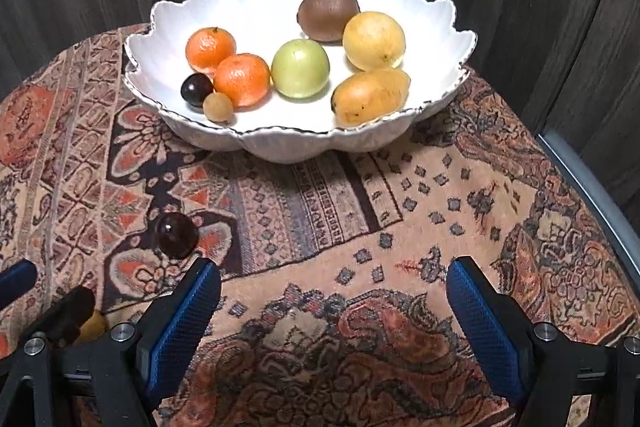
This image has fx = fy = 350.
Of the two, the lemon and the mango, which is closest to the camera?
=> Pretty sure it's the mango.
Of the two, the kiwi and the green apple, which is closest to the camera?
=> Pretty sure it's the green apple.
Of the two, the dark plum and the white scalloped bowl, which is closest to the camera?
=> Pretty sure it's the dark plum.
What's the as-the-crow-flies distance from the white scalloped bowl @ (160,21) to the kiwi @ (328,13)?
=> About 15.9cm.
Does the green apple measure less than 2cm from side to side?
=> No
